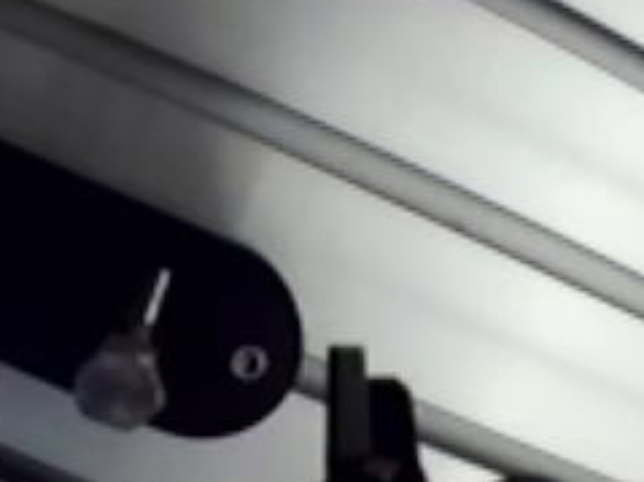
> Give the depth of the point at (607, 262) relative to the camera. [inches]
~9.9 in
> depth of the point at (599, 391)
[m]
~0.249 m
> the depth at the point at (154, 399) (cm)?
~18.1 cm
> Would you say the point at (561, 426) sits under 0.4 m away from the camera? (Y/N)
Y
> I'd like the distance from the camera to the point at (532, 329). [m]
~0.244 m
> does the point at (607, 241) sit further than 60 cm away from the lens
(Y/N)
N
